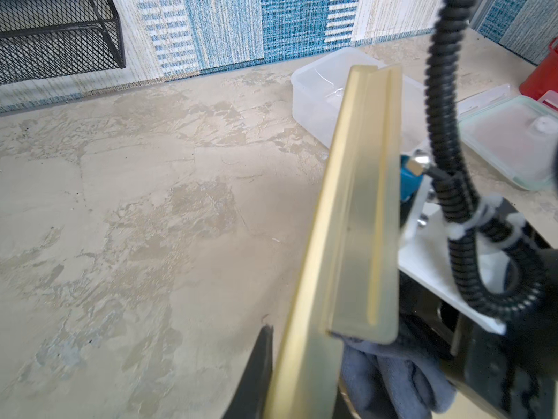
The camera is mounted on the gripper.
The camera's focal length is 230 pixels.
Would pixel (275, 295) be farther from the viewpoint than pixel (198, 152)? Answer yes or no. no
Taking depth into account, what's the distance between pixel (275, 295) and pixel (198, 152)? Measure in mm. 206 millimetres
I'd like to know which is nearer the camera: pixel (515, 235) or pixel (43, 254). pixel (515, 235)
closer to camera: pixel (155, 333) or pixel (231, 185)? pixel (155, 333)
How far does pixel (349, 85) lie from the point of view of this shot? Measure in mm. 101 millimetres
